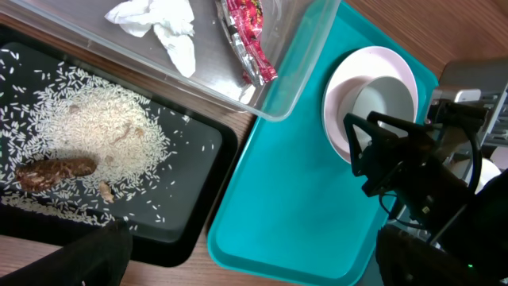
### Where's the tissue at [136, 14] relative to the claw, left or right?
left

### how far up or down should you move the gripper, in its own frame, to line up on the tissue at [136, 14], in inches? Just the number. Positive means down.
-3.0

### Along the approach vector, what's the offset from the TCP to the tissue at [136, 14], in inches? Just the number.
8.3

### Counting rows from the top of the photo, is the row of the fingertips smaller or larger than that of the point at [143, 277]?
smaller

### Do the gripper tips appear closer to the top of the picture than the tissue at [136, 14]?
no

